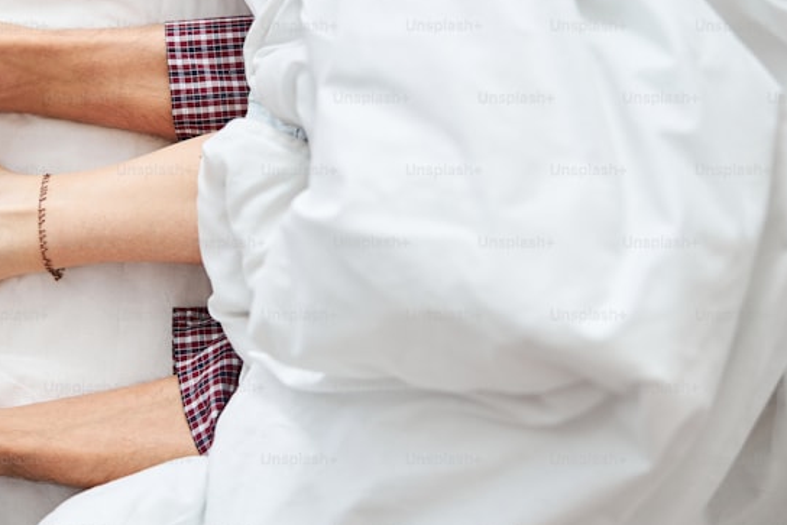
Estimate the distance between the camera and the plaid pajama pants. Report lengths in inches. -> Maybe 43.8 inches.
